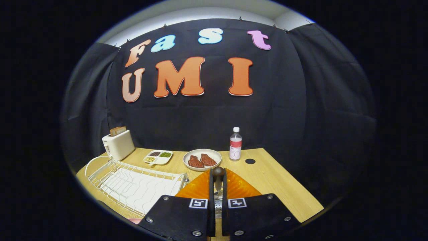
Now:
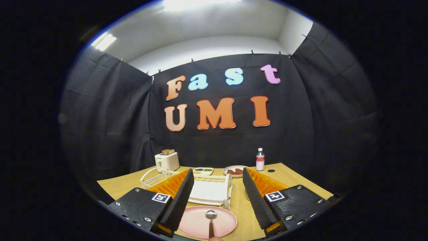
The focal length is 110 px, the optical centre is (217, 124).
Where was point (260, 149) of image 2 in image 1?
[236, 129]
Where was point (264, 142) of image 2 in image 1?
[243, 117]
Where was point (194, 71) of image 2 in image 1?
[163, 33]
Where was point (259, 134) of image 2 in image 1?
[236, 106]
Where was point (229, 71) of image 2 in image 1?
[205, 31]
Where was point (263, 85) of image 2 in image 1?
[248, 47]
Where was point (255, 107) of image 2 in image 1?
[233, 70]
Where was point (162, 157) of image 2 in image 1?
[108, 140]
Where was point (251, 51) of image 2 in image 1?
[239, 18]
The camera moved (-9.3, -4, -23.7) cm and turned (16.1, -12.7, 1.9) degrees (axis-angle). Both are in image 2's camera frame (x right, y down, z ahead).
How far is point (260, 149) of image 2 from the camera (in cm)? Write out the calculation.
In image 1: (236, 129)
Lens distortion: too large to triangulate
Depth by eye ≈ 67.6 cm
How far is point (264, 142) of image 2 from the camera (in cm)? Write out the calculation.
In image 1: (243, 117)
Lens distortion: small
With the camera's turn undone = (243, 117) rotated by (-16.1, 12.7, -1.9) degrees = (272, 148)
Parallax in x = 272 − 264 = 8 px, too small to triangulate
Depth by eye ≈ 82.3 cm
